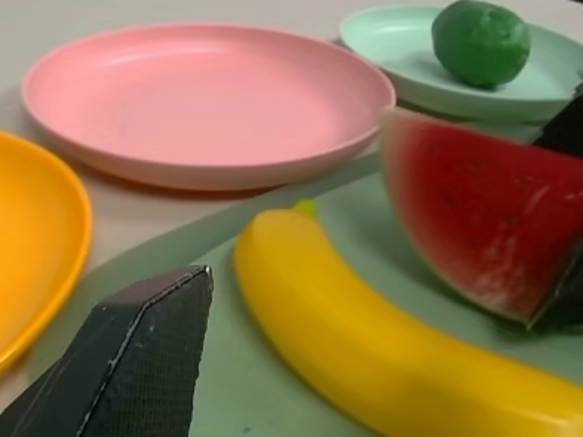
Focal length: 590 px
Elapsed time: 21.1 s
Which object, the banana @ (423,372) or the green fruit @ (479,43), has more distance to the camera?
Answer: The green fruit
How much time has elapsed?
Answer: The elapsed time is 21.1 s.
Checking: how far is the banana @ (423,372) from pixel (395,89)?
Answer: 9.7 in
Quick check: how far is pixel (407,406) from pixel (371,94)?
Answer: 9.1 in
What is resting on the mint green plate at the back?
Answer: A round green fruit-like object is on the mint green plate.
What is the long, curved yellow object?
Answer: A banana
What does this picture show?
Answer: A close-up of a gripper with toy-like fruit, including a banana and a watermelon wedge, and pink, orange and mint green plates around them.
how far is the green fruit @ (479,43) from the wedge @ (497,224) in real life
Answer: 8.9 in
